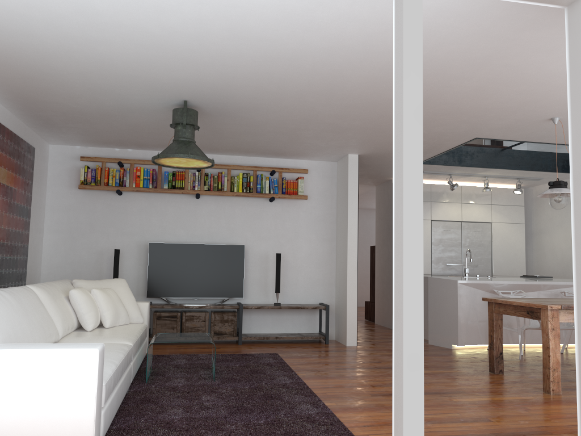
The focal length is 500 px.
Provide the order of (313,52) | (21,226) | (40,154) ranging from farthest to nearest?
(40,154), (21,226), (313,52)

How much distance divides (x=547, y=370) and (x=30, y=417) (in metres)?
3.85

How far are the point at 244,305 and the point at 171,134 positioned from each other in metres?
2.37

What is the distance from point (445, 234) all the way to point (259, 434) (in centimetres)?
629

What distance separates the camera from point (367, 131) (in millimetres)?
5574

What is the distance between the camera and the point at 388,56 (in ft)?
11.7

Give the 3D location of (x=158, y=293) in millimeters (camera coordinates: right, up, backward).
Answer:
(-1681, -965, -6412)

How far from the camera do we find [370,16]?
299 centimetres

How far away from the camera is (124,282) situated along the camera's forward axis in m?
5.26

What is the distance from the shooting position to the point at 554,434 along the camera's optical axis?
3153mm

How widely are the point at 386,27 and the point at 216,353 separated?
3915 millimetres

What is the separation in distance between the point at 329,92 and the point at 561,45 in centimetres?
176

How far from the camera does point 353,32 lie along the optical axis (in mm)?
3209

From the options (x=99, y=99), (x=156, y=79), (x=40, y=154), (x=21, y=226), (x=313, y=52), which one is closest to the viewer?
(x=313, y=52)

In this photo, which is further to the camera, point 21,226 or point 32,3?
point 21,226

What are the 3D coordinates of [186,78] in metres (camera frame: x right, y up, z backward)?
(-0.84, 1.13, -4.07)

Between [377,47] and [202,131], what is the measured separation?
9.10ft

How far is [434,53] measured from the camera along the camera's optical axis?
3.49 m

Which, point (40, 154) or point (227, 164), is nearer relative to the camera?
point (40, 154)

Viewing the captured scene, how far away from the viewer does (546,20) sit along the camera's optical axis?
2996 millimetres

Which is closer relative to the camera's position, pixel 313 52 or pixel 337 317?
pixel 313 52

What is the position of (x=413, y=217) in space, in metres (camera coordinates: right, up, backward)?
(0.49, 0.00, -2.02)

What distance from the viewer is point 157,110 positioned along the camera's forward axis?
4.94m
